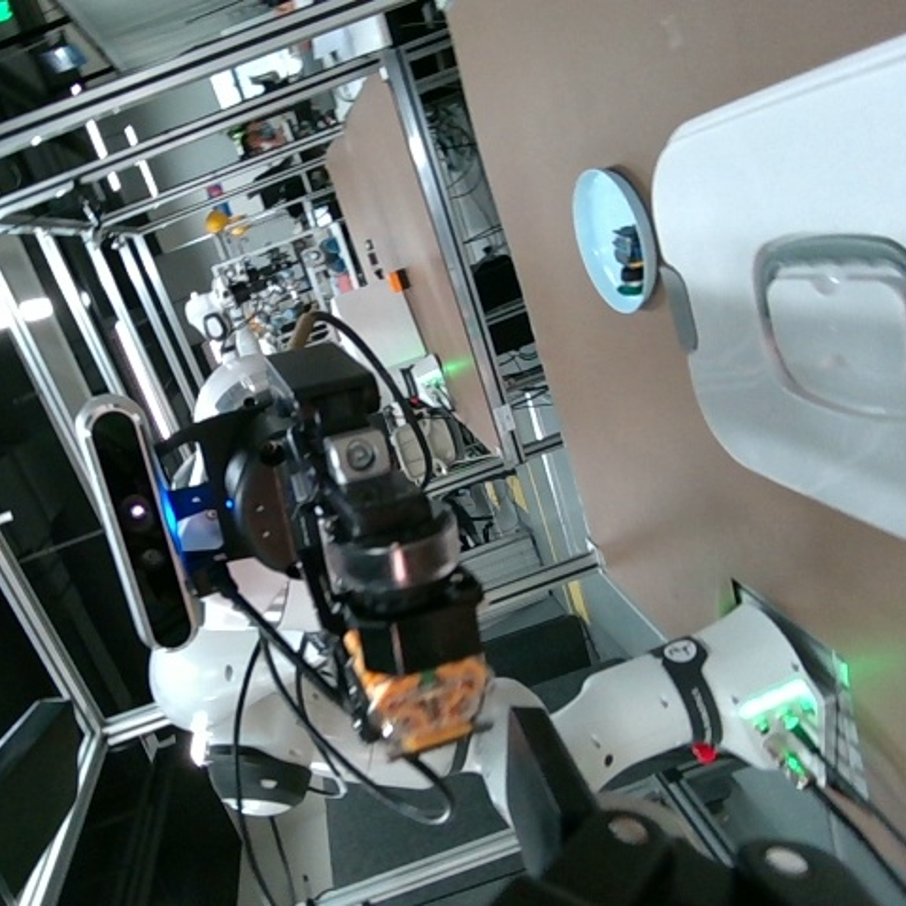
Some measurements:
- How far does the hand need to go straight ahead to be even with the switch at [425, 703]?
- 0.050 m.
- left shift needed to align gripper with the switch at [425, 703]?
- No.
